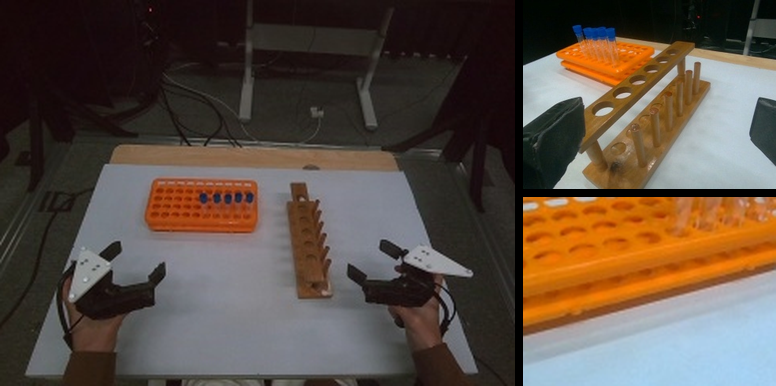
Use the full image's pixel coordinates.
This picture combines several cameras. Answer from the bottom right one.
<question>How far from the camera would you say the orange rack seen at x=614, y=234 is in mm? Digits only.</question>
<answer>282</answer>
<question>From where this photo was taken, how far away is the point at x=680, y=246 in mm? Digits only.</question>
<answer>279</answer>
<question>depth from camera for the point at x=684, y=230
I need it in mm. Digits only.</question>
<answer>291</answer>
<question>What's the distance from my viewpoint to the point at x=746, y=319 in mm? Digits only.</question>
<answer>297</answer>
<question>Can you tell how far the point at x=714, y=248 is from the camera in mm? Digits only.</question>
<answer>292</answer>
